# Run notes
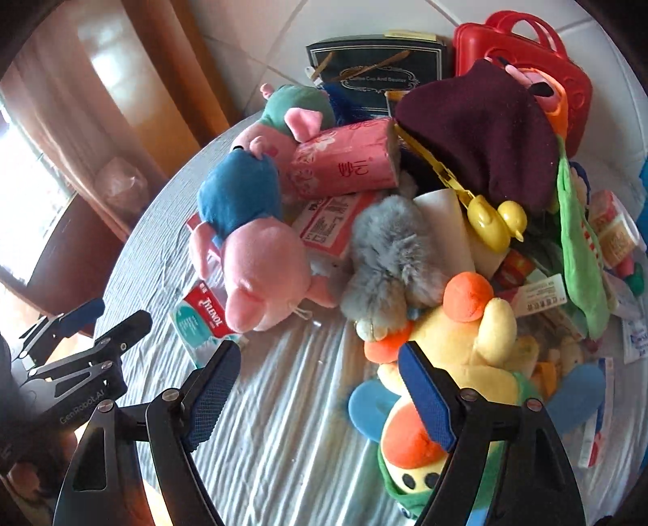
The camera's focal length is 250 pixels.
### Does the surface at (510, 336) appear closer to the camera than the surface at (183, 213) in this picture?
Yes

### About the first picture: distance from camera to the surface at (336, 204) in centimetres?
22.6cm

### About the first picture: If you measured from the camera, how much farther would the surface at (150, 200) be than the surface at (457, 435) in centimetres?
94.9cm

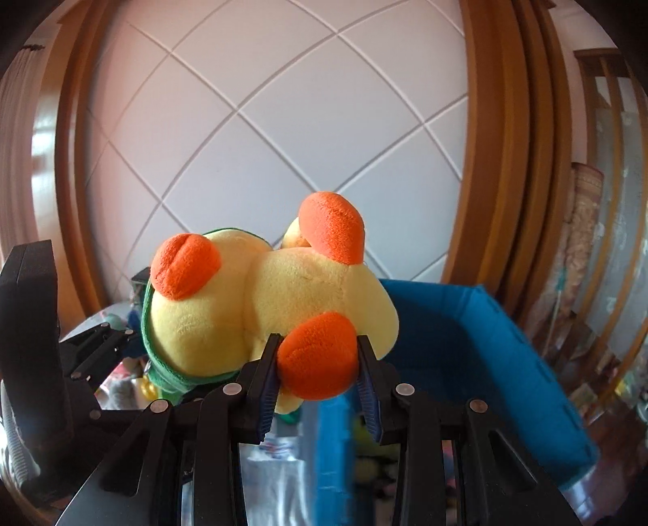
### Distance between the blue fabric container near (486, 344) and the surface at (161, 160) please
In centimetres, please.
110.7cm

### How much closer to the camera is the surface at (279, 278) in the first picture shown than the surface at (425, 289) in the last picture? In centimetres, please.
41.9cm

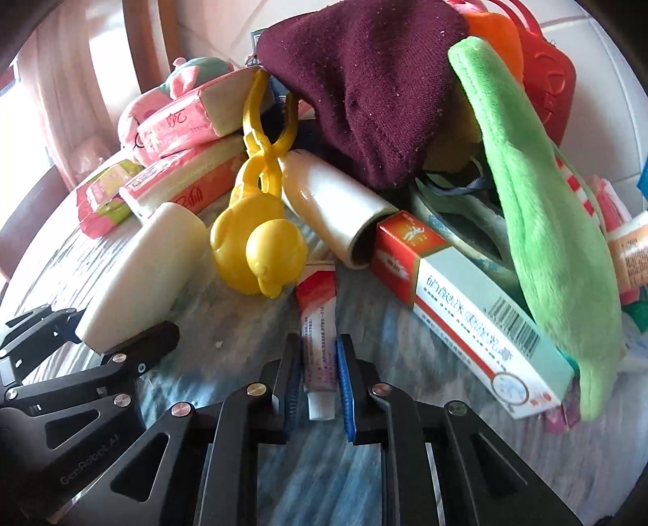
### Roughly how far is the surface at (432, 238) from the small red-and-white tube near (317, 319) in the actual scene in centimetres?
6.8cm

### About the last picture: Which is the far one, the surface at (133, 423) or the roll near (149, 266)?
The roll near (149, 266)

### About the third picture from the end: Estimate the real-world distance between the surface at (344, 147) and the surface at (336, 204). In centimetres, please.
5.4cm

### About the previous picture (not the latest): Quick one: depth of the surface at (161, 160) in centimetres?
66.4cm

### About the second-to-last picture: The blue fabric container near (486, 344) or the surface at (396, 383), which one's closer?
The surface at (396, 383)

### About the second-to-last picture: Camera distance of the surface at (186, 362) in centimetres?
10.8cm

